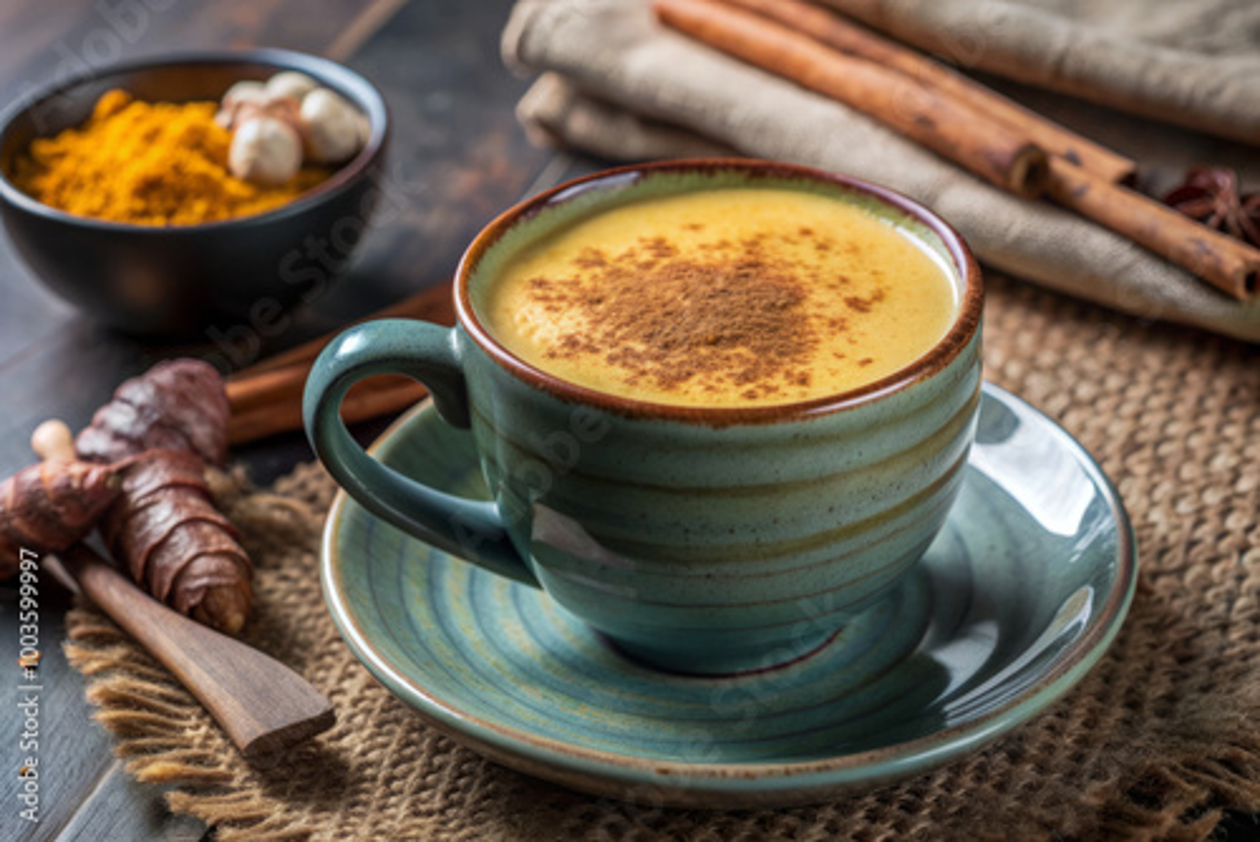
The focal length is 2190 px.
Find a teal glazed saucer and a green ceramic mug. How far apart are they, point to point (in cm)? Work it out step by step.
Teal glazed saucer: at (784, 719), depth ≈ 39.5 cm
Green ceramic mug: at (674, 475), depth ≈ 37.1 cm
Difference in the image plane ≈ 4.9 cm
Depth difference = 39.5 - 37.1 = 2.4 cm
Straight-line distance = √(difference in the image plane² + depth difference²) = √(4.9² + 2.4²) = 5.5 cm
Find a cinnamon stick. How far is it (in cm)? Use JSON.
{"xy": [291, 371], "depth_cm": 50.7}
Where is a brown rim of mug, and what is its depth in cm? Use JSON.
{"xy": [724, 412], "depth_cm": 36.6}
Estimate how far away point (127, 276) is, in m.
0.52
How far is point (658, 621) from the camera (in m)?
0.40
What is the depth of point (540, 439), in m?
0.38
